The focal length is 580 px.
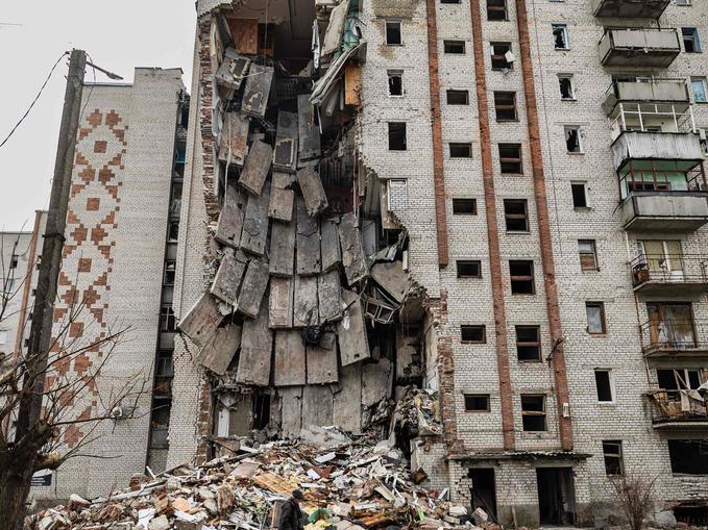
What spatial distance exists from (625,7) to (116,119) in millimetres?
24809

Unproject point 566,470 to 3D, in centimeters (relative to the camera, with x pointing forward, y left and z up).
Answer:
(2032, -738, -717)

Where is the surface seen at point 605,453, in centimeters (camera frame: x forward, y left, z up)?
(2063, -882, -666)

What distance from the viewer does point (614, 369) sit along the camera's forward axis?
2154 centimetres

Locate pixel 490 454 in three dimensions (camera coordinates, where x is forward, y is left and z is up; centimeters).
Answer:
(1953, -457, -640)

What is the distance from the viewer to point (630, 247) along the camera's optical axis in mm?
23165

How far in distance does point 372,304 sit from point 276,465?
25.1 ft

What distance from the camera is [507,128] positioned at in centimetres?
2430

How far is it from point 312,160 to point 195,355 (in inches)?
402

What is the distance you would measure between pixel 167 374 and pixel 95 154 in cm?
1209

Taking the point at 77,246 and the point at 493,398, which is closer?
the point at 493,398

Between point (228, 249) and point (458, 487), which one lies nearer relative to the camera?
point (458, 487)

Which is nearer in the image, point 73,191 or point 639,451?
point 639,451

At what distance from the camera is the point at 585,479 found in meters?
19.9

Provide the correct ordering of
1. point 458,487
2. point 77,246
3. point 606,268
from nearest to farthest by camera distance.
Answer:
1. point 458,487
2. point 606,268
3. point 77,246

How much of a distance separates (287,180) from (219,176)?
3.17 meters

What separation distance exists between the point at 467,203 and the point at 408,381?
7.44 m

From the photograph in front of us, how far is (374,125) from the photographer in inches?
936

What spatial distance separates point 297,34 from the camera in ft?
95.5

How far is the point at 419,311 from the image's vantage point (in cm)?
2257

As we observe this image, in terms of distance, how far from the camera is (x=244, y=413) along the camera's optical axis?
2315 centimetres

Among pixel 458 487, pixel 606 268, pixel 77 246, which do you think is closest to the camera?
pixel 458 487

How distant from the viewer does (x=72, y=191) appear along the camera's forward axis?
28.4 metres
